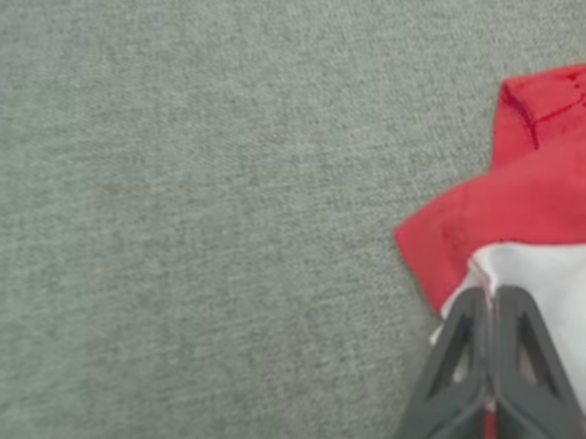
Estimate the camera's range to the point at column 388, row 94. It's 13.3 centimetres away.
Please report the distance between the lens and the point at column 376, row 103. Somewhere near 13.3 centimetres.
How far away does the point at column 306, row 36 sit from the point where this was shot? Depth: 14.6 centimetres.
